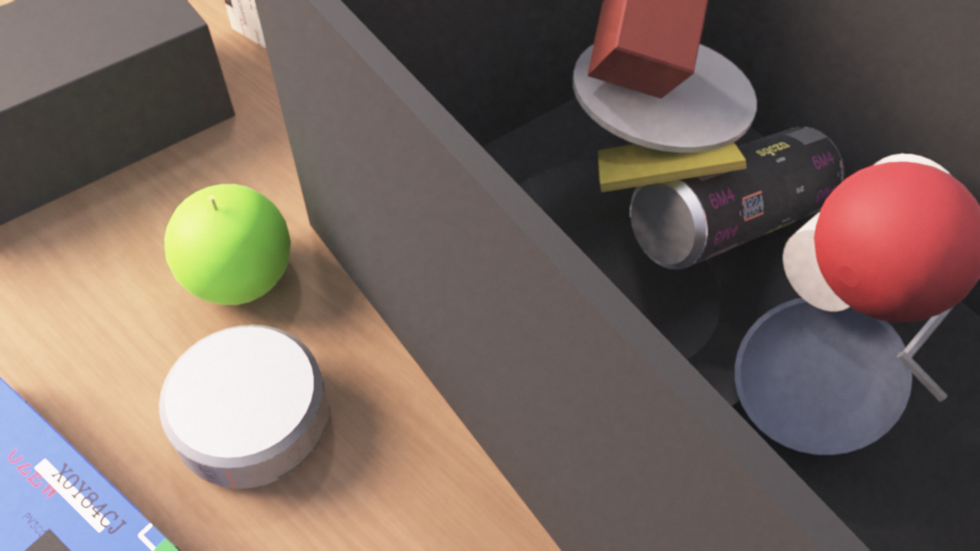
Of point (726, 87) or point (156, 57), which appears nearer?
point (726, 87)

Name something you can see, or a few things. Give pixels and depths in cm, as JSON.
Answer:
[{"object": "cube", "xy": [647, 44], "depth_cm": 47.8}, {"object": "coaster", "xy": [679, 113], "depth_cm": 51.7}]

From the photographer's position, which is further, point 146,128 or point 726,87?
point 146,128

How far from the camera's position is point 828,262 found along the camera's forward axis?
0.426m

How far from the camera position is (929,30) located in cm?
49.4

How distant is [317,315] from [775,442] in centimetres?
27.2

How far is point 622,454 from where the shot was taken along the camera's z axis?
0.348 meters

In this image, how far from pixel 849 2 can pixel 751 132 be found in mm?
133

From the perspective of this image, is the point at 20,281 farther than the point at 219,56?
No

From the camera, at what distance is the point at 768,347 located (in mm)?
516

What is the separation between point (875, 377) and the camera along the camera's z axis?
494mm

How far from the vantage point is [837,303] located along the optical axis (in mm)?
485

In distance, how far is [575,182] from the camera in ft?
1.968

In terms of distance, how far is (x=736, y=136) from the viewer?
50.9 cm

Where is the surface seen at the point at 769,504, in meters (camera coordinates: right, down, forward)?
(0.080, 0.066, 0.271)

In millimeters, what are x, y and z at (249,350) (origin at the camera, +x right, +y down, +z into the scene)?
(-130, 40, 510)

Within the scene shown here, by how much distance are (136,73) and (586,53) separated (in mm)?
278

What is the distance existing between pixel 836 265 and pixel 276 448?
284 mm
